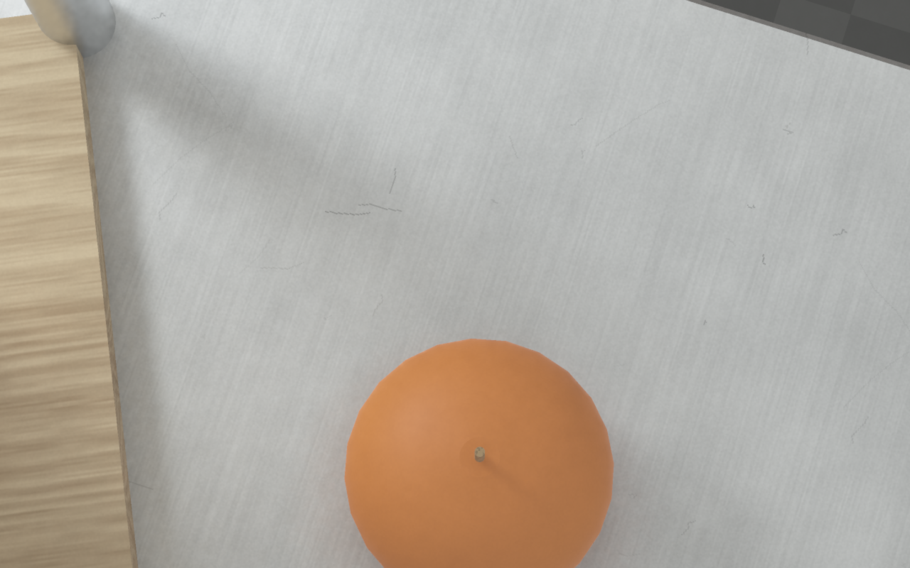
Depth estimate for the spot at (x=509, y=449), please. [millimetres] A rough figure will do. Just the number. 617
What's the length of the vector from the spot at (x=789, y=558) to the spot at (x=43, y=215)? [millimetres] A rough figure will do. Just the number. 224
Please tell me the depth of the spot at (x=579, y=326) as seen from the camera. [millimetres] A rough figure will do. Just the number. 688
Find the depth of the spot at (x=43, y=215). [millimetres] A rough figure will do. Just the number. 682
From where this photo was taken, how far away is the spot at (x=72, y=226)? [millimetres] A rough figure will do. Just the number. 681
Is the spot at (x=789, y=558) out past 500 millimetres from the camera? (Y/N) Y.
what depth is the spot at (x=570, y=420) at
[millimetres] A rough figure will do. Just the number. 627
